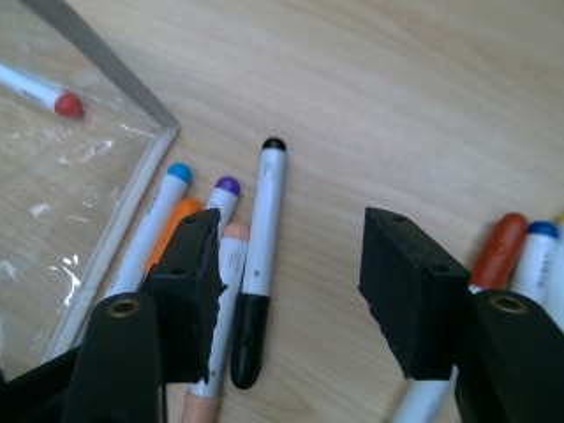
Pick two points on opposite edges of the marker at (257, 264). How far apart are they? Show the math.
Physical size ≈ 13.4 cm
Opposite edges: (241, 388), (274, 138)
Apparent size = √((274 - 241)² + (388 - 138)²) = 252 px
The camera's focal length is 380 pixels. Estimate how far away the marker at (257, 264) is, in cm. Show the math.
Depth = focal length × physical size / apparent size = 380 × 13.4 / 252 = 20.2 cm
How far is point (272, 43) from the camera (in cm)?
24.9
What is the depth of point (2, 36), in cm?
26.7
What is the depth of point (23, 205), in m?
0.235
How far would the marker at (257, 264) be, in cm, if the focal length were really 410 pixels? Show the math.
Depth = focal length × physical size / apparent size = 410 × 13.4 / 252 = 21.8 cm
